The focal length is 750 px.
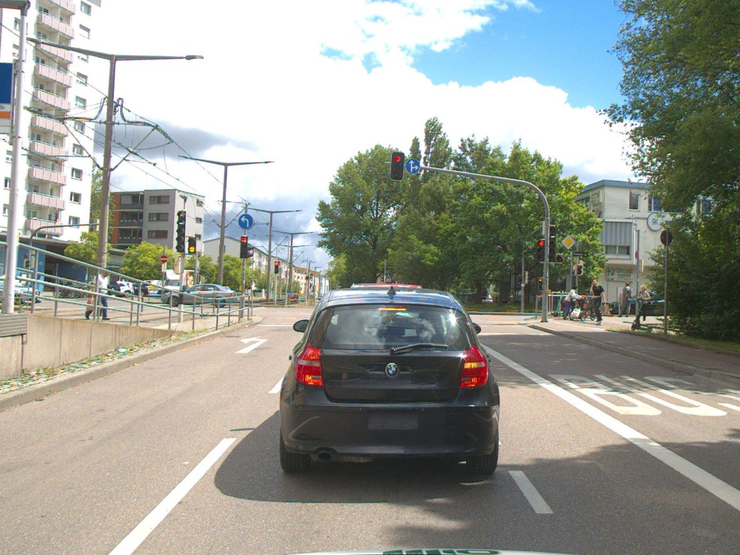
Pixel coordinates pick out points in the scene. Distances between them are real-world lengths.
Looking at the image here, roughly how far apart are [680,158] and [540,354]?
4877mm

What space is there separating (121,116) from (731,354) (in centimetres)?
2313

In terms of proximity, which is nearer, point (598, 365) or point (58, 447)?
point (58, 447)

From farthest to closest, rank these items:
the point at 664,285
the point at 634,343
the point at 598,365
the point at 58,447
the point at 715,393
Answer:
the point at 664,285 > the point at 634,343 > the point at 598,365 > the point at 715,393 > the point at 58,447

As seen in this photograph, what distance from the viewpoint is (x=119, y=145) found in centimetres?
2456

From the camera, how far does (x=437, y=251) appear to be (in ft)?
210

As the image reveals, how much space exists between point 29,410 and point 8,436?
124cm

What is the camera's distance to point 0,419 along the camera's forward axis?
8.11 meters

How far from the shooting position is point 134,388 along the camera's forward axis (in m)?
10.4

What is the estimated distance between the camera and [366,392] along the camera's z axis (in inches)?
210

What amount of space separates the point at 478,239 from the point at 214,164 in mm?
19923

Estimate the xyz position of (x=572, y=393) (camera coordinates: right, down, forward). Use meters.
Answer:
(2.84, 1.54, 10.34)

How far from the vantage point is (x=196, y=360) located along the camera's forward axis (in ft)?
46.1

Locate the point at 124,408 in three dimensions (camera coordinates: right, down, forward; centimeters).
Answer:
(-281, 143, 870)

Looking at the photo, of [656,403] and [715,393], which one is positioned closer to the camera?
[656,403]

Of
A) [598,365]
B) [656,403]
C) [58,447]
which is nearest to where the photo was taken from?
[58,447]

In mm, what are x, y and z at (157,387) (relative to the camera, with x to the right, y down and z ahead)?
(-2933, 1452, 10479)

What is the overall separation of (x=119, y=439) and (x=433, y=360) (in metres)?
3.43

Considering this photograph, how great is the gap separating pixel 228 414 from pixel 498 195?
51607 millimetres

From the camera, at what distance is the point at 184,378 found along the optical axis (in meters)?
11.4

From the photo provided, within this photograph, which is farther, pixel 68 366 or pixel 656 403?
pixel 68 366

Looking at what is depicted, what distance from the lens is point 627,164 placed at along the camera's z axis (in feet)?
75.8

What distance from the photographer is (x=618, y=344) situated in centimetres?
1795
